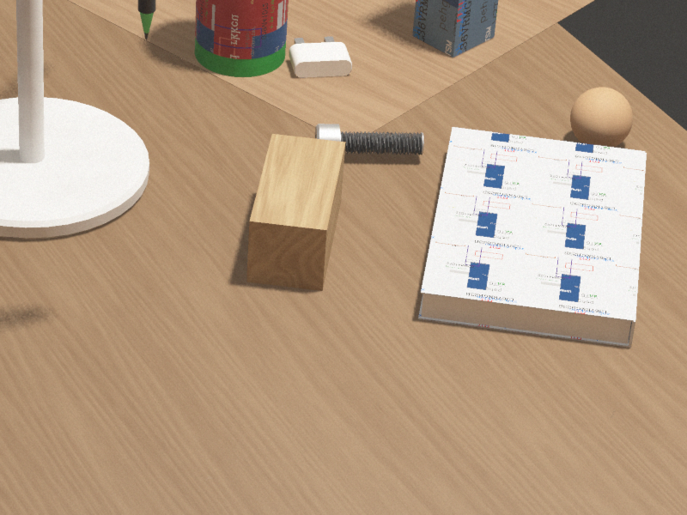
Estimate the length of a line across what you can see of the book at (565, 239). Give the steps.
Real size ≈ 13.1 cm
Endpoints: (434, 222), (639, 249)
Size in pixels = √((639 − 434)² + (249 − 222)²) = 207 px
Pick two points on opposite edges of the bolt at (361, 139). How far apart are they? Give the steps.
Real size ≈ 7.5 cm
Endpoints: (314, 135), (424, 146)
Size in pixels = √((424 − 314)² + (146 − 135)²) = 111 px
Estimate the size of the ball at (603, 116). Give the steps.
Real size ≈ 4.1 cm
Endpoints: (571, 112), (632, 120)
Size in pixels = √((632 − 571)² + (120 − 112)²) = 62 px
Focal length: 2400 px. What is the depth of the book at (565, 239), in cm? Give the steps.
Distance = focal length × real size / size in pixels = 2400 × 13.1 / 207 = 151.9 cm
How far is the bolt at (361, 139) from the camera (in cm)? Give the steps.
Distance = focal length × real size / size in pixels = 2400 × 7.5 / 111 = 162.2 cm
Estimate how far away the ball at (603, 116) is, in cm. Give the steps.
Distance = focal length × real size / size in pixels = 2400 × 4.1 / 62 = 158.7 cm
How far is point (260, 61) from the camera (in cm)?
169.2
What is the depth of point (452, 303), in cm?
146.9
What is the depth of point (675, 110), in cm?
293.7
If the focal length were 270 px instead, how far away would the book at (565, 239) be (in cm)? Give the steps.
Distance = focal length × real size / size in pixels = 270 × 13.1 / 207 = 17.1 cm
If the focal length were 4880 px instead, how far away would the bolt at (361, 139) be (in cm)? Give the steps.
Distance = focal length × real size / size in pixels = 4880 × 7.5 / 111 = 329.7 cm
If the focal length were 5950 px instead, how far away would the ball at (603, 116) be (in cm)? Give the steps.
Distance = focal length × real size / size in pixels = 5950 × 4.1 / 62 = 393.5 cm
